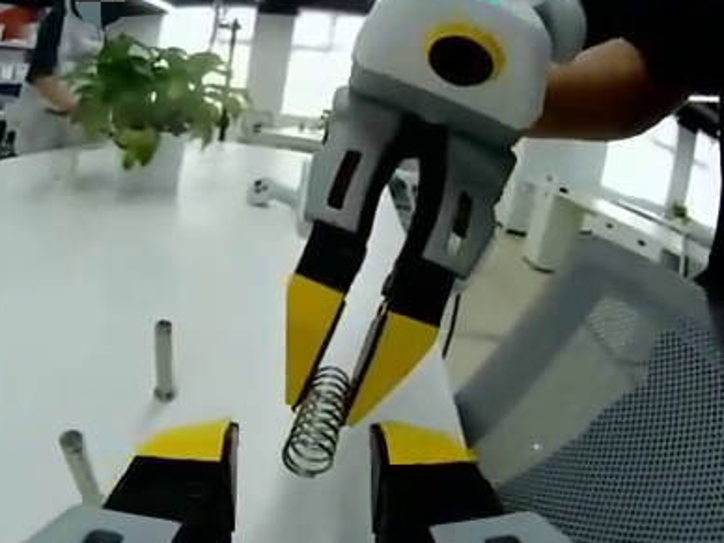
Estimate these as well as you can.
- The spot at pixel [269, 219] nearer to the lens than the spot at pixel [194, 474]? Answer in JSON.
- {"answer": false}
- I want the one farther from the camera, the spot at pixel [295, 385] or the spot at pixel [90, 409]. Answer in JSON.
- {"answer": "spot at pixel [90, 409]"}
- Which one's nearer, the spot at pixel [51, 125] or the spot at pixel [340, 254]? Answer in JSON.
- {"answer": "spot at pixel [340, 254]"}
